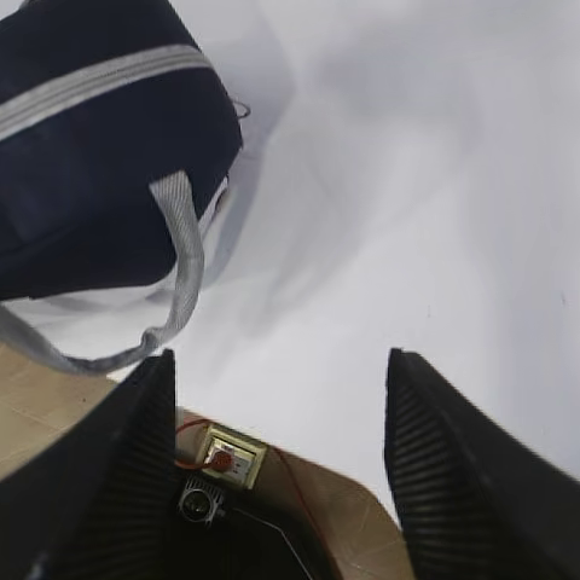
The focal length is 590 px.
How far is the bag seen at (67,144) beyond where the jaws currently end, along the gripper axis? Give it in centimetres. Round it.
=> ~18 cm
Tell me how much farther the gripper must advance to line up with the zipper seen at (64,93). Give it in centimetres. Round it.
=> ~19 cm
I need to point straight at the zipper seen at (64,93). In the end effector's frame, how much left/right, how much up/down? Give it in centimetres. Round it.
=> Left: 9 cm, up: 3 cm
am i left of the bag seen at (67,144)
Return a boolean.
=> False
